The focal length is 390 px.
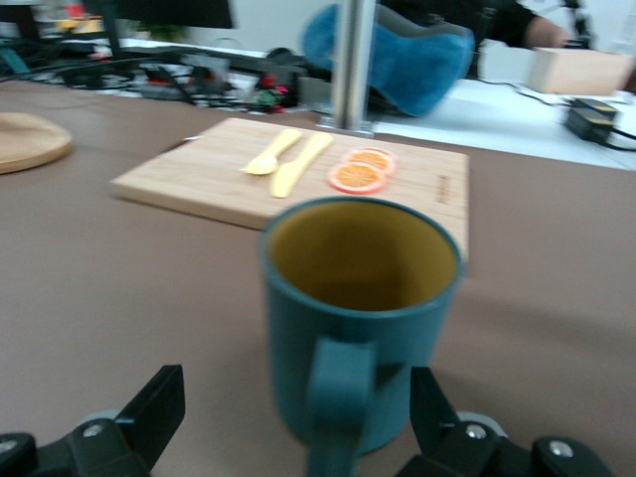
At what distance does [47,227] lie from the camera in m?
0.325

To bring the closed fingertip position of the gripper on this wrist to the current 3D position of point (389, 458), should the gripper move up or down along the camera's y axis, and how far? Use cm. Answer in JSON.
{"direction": "down", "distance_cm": 3.9}

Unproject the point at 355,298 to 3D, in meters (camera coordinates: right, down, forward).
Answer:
(0.018, 0.030, 0.207)

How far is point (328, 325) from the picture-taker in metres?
0.134

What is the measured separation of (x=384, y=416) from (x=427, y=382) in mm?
42

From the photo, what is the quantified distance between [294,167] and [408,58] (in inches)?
13.04

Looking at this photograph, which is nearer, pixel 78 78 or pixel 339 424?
pixel 339 424

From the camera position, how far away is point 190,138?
49.6cm

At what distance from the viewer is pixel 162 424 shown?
130mm

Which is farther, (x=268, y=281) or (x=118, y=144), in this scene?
(x=118, y=144)

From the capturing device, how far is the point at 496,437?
0.102m

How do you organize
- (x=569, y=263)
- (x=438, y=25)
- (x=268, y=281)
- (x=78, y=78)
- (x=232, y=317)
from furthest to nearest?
(x=78, y=78) > (x=438, y=25) > (x=569, y=263) > (x=232, y=317) > (x=268, y=281)

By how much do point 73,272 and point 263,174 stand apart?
191 mm

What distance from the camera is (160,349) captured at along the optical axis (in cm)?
22.5

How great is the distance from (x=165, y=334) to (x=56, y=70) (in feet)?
2.762

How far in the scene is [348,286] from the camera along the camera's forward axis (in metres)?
0.205

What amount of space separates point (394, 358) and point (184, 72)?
755 mm

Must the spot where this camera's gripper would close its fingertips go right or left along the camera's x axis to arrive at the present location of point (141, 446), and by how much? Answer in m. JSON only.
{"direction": "left", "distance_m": 0.044}

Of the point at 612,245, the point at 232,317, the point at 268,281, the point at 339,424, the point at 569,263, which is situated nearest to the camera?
the point at 339,424

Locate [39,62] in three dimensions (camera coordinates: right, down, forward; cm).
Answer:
(-63.4, -40.7, 86.0)

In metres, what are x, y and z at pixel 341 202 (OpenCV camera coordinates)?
(0.010, -0.019, 0.185)

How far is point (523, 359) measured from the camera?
0.233 m

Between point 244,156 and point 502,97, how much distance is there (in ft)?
2.295

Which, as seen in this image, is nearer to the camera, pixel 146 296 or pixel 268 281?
pixel 268 281

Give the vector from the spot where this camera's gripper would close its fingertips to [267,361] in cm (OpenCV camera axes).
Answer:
(-2.0, 0.6, 5.8)

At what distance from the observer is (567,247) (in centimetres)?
34.2

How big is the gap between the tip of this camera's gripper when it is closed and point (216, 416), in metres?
0.056
